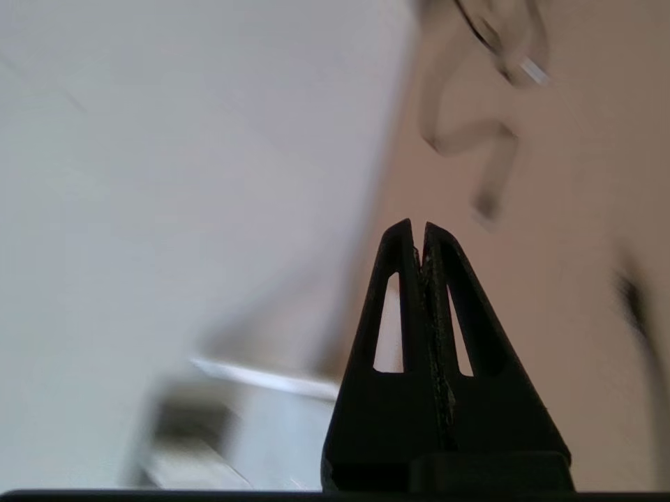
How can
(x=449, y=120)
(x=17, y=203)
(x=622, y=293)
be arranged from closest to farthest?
(x=622, y=293) < (x=17, y=203) < (x=449, y=120)

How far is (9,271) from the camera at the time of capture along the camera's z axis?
1.337 feet

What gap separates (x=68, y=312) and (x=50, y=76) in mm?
206

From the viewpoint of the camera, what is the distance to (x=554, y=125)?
0.356 meters

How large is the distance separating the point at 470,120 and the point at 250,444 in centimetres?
41.8

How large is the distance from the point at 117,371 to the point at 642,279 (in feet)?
1.472

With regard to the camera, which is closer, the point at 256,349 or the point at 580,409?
the point at 580,409

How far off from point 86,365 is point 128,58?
28.7 centimetres

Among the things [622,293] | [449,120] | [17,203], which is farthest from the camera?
[449,120]

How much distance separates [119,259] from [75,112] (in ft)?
0.444

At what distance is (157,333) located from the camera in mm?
463

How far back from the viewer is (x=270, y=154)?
514 millimetres

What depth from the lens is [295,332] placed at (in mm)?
534

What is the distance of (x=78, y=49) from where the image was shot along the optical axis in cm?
42.7

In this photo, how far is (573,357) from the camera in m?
0.299

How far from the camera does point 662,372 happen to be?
25.4 centimetres

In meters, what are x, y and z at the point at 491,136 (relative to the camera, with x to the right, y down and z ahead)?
(0.147, -0.107, 0.408)

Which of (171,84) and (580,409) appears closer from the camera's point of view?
(580,409)

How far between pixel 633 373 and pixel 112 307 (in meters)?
0.433

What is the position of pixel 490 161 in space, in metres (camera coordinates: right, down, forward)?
(0.144, -0.082, 0.401)

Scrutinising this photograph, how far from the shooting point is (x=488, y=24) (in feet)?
1.486

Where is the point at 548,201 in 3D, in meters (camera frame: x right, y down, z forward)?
(0.170, -0.039, 0.342)

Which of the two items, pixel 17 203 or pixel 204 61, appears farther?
pixel 204 61
